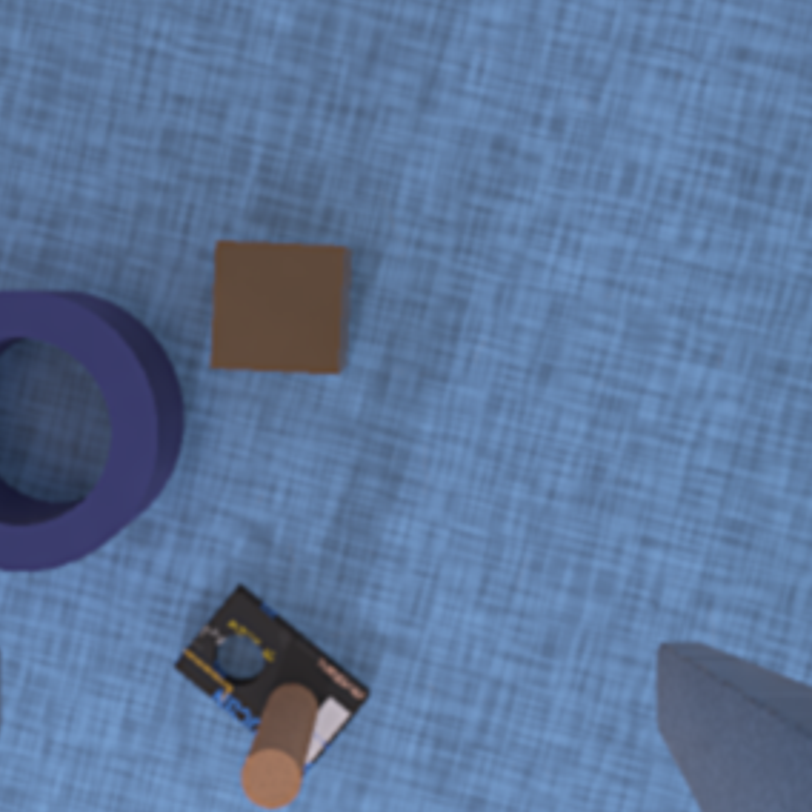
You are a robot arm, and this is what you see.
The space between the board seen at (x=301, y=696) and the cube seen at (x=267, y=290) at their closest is 0.10 m.
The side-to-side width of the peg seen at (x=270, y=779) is 0.02 m.
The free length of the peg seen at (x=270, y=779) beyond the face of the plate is 0.07 m.
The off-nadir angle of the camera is 6 deg.
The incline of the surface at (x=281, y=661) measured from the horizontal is 0 deg.
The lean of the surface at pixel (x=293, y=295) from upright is 90 deg.
